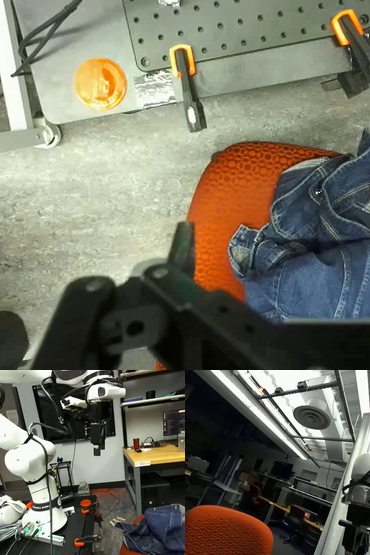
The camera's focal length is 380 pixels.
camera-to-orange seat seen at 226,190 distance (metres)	0.701
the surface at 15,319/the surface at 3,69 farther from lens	surface at 15,319
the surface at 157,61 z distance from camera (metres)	0.487
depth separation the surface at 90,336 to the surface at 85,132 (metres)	1.177
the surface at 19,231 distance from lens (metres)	1.353
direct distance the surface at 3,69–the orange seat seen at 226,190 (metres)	0.702
